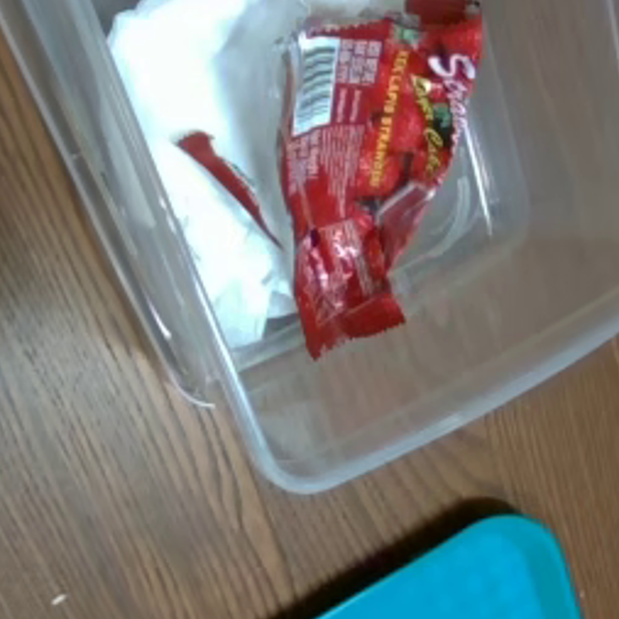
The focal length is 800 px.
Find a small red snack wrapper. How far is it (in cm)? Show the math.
Position in the image: (382, 74)
Endpoints: (356, 335), (388, 21)
Span in pixels = sqrt((388 - 356)^2 + (335 - 21)^2) = 316 px
Real span ≈ 11.2 cm
Depth = focal length * real span / span in pixels = 800 * 11.2 / 316 = 28.4 cm
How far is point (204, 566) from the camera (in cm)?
36.3
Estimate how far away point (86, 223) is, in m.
0.310
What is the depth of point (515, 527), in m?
0.414
